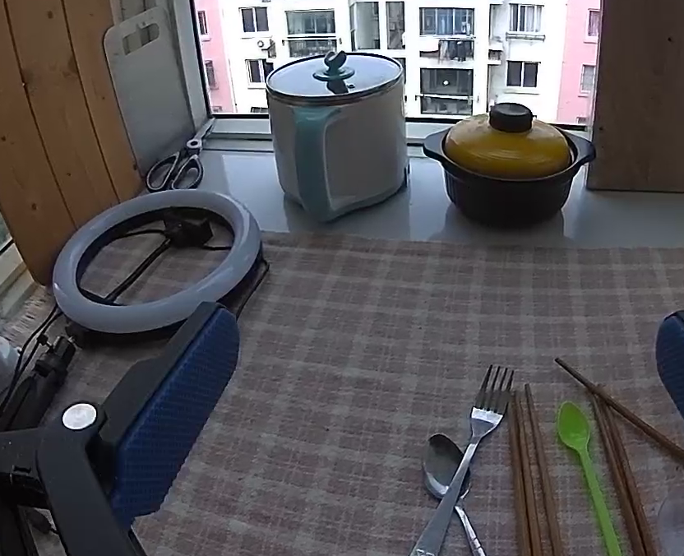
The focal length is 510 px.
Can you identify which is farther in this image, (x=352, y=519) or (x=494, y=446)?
(x=494, y=446)

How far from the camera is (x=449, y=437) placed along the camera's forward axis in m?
0.370

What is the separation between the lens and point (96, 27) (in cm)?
55.3

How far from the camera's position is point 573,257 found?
19.69 inches

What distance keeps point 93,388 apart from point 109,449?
41.6cm

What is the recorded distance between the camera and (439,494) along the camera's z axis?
32.9 cm

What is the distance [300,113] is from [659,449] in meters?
0.463

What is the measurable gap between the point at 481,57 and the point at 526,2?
105 millimetres

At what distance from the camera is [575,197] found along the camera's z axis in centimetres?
58.5

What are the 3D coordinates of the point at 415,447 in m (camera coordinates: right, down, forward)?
(0.050, 0.130, 0.368)

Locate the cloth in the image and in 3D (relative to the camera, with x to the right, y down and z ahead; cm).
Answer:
(317, 306), at (-2.4, 2.8, 49.5)

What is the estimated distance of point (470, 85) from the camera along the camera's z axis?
0.689 meters

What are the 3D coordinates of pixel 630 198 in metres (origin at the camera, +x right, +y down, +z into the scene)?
(0.368, -0.091, 0.571)

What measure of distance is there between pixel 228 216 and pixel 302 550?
386 millimetres

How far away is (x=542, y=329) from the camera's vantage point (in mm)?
434

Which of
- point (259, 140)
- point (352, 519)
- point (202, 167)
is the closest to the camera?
point (352, 519)

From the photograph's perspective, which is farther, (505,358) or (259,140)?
(259,140)

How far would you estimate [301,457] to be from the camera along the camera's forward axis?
0.372 metres
